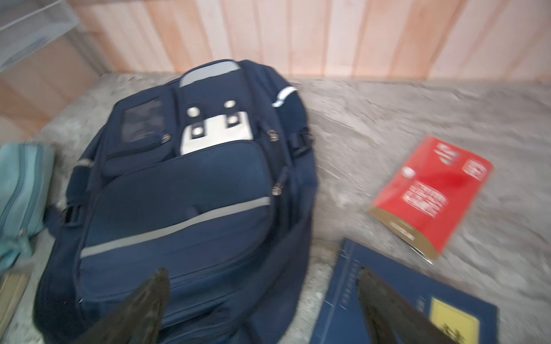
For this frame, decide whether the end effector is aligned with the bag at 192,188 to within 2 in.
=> No
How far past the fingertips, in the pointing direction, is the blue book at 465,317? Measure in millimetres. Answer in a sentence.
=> To be level with the blue book at 465,317, the gripper must still advance 36 mm.
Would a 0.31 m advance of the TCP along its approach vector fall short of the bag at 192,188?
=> No
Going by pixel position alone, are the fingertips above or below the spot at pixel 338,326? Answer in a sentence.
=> In the image, the fingertips are above the spot at pixel 338,326.
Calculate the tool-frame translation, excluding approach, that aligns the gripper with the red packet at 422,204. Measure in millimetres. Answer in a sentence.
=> The sideways and vertical offset from the gripper's axis to the red packet at 422,204 is 200 mm to the right and 57 mm down.
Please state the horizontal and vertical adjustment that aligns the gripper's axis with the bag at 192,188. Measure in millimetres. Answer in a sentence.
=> The alignment correction needed for the bag at 192,188 in the gripper's frame is 87 mm to the left and 46 mm down.
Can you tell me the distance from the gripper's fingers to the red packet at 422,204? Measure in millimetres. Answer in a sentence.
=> The gap between the jaw tips and the red packet at 422,204 is about 245 mm.
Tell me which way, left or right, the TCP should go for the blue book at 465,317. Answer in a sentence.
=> Relative to the gripper, the blue book at 465,317 is on the right.
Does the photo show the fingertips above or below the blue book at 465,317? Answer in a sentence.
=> The fingertips appear above the blue book at 465,317 in the photo.
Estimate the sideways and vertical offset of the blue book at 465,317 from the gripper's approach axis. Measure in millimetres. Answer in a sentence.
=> The in-plane displacement from the gripper axis to the blue book at 465,317 amounts to 186 mm to the right and 104 mm down.
